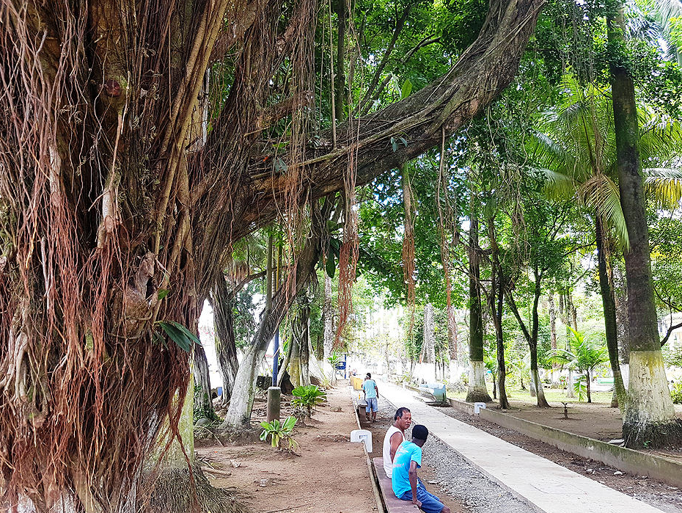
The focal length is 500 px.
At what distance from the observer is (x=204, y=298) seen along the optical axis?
11.7 ft

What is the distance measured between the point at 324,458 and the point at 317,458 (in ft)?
0.32

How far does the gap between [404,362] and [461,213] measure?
27.7m

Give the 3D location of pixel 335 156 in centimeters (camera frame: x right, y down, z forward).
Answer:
(-4, -79, 395)

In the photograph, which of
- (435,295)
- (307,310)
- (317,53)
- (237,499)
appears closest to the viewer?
(237,499)

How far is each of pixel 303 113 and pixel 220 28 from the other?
41.4 inches

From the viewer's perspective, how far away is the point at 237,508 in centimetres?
405

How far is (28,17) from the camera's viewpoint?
2.33 meters

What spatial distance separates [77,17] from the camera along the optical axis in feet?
8.18

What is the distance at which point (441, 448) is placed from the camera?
7938mm

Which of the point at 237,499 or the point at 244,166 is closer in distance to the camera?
the point at 244,166

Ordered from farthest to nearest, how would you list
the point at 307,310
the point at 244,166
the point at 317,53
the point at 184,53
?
1. the point at 307,310
2. the point at 317,53
3. the point at 244,166
4. the point at 184,53

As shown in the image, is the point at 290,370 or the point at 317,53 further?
the point at 290,370

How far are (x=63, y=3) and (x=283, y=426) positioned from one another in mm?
5830

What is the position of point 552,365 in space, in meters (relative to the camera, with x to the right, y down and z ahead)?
(9.08, 4.66, 21.25)

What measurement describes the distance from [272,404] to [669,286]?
9801mm

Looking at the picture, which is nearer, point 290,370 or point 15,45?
point 15,45

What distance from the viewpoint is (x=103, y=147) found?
2.73 m

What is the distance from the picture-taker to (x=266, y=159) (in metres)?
3.88

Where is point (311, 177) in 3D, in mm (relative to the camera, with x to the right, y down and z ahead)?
(-235, -623, 3933)

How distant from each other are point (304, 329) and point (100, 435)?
12.6 meters

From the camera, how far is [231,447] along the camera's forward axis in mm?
7042

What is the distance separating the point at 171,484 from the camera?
353 cm
